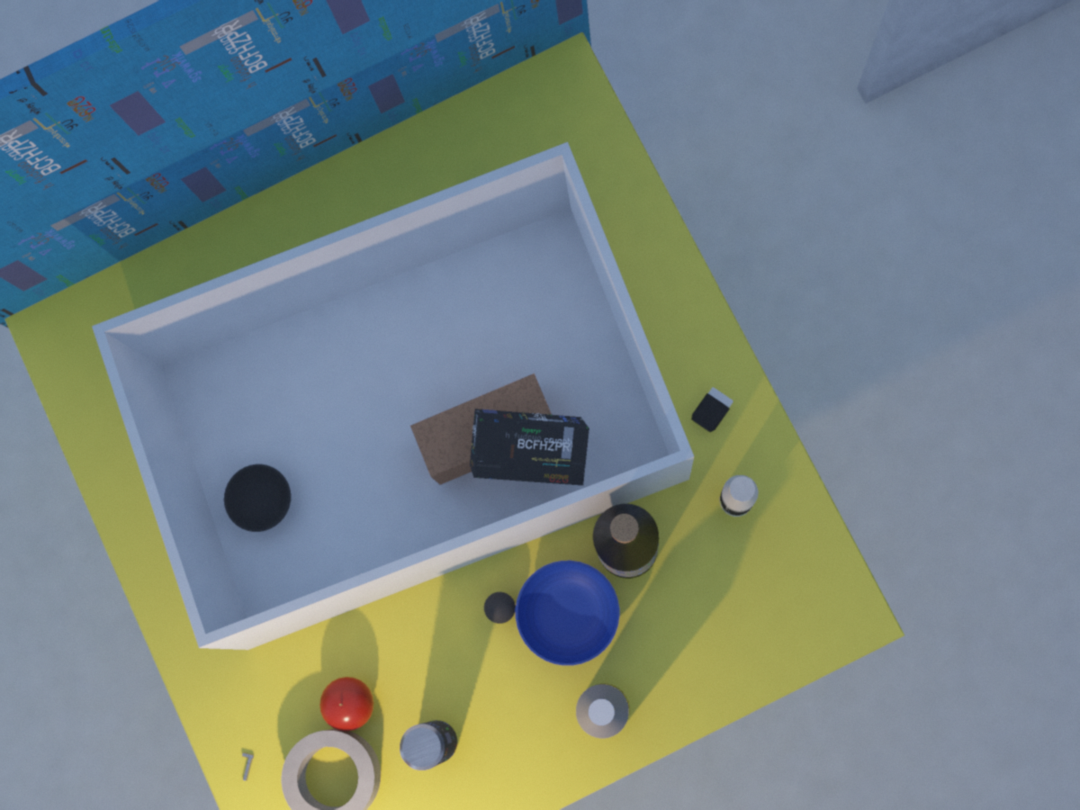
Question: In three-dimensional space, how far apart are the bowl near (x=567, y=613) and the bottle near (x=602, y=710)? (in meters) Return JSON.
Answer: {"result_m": 0.18}

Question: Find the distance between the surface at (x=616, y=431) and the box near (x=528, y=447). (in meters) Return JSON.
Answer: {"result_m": 0.19}

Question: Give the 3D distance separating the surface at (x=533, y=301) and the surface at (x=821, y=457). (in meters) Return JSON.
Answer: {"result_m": 0.93}

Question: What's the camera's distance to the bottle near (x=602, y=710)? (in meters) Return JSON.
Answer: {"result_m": 1.81}

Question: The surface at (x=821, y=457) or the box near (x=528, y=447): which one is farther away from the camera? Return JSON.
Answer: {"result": "surface at (x=821, y=457)"}

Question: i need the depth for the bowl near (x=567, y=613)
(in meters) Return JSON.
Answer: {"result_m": 1.95}

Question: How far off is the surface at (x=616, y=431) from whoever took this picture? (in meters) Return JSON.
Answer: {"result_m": 1.99}

